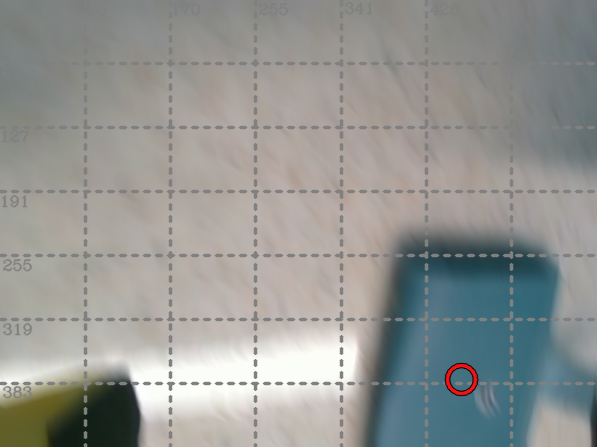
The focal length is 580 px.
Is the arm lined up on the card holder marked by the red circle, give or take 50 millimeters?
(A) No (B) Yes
(A) No

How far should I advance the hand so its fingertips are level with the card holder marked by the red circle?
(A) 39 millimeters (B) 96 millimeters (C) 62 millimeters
(B) 96 millimeters

